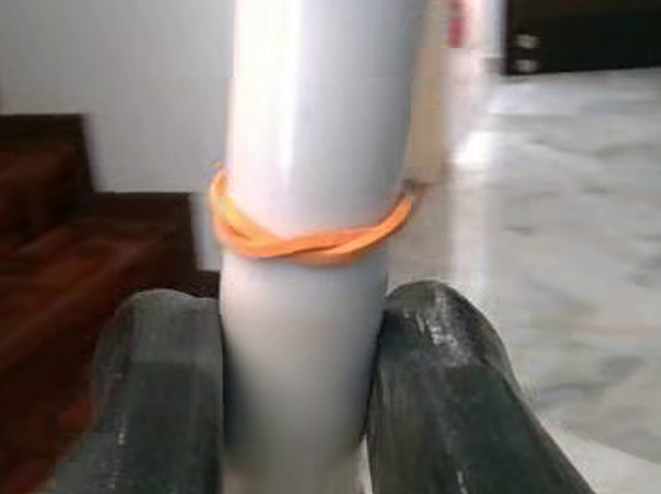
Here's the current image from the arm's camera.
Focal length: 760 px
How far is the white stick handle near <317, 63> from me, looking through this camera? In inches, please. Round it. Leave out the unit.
3

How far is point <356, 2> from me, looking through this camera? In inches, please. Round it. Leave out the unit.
3

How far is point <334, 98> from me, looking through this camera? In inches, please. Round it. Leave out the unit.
3

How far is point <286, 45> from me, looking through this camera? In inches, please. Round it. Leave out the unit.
3

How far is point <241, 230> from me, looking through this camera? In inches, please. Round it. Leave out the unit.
3

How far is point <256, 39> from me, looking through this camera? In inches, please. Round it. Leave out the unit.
3

